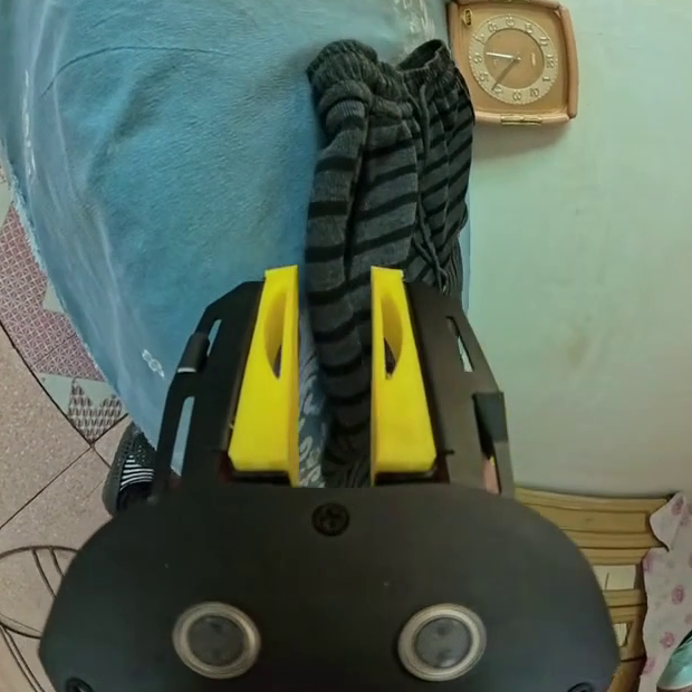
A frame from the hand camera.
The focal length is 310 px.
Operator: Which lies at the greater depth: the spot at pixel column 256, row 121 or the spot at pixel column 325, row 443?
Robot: the spot at pixel column 325, row 443
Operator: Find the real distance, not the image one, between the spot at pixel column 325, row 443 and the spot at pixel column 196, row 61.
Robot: about 361 mm
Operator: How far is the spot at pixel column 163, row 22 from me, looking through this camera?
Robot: about 83 mm
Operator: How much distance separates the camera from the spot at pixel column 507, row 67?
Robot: about 624 mm
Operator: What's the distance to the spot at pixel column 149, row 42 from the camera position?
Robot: about 84 mm
